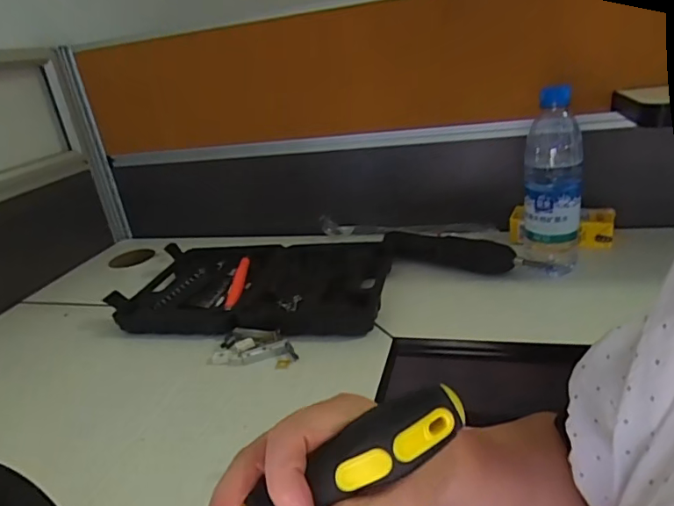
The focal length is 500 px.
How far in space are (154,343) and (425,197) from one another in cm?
44.3

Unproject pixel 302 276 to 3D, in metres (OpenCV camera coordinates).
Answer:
(-0.048, 0.032, 0.683)

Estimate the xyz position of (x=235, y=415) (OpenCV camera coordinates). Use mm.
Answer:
(-94, 152, 461)

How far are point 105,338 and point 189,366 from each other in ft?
0.504

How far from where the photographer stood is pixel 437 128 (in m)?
0.710

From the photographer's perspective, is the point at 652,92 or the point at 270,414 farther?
the point at 652,92

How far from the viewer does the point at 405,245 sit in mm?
691

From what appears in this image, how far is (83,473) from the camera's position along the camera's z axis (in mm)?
431

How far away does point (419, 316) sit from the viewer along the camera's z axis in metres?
0.635

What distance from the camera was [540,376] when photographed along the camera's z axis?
54.3cm

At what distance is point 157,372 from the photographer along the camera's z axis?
547 millimetres

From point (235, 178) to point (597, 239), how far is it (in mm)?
564

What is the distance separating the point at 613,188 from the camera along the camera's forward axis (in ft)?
2.239

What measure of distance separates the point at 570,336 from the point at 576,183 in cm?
19.9

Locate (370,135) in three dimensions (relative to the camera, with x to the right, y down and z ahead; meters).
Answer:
(0.051, -0.176, 0.743)

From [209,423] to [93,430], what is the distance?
120 millimetres

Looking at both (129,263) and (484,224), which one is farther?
(129,263)

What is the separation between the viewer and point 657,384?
256mm

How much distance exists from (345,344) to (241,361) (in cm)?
11.4

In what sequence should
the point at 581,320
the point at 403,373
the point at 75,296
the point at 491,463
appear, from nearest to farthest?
the point at 491,463
the point at 403,373
the point at 581,320
the point at 75,296

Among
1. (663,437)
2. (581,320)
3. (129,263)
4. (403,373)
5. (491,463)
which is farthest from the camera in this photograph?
(129,263)

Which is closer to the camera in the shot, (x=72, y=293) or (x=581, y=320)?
(x=581, y=320)

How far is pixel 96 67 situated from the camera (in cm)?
89.1
